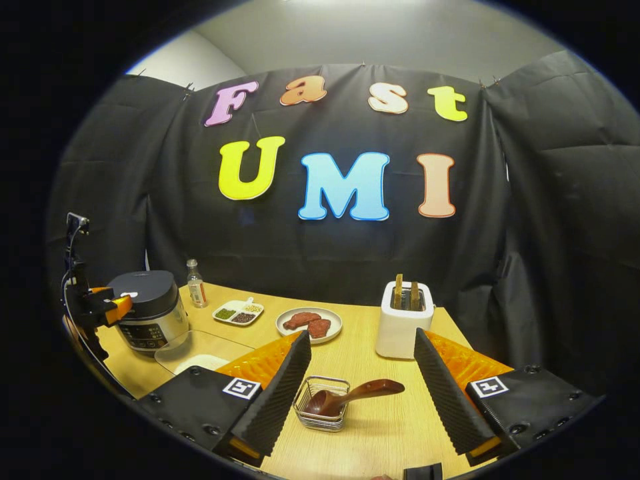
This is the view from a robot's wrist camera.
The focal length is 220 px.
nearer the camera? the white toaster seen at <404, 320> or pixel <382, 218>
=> the white toaster seen at <404, 320>
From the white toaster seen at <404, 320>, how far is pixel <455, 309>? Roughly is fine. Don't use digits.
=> fifty-nine centimetres
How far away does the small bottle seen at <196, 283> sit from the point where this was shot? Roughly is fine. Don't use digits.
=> sixty-eight centimetres
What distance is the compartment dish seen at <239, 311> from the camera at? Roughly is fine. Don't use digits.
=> sixty-eight centimetres
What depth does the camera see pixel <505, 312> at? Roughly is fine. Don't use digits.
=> fifty-two centimetres
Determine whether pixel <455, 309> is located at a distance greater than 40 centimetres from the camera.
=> yes
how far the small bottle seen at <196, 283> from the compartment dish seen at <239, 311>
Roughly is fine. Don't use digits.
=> twenty centimetres
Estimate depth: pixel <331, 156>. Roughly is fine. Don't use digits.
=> eighty-two centimetres
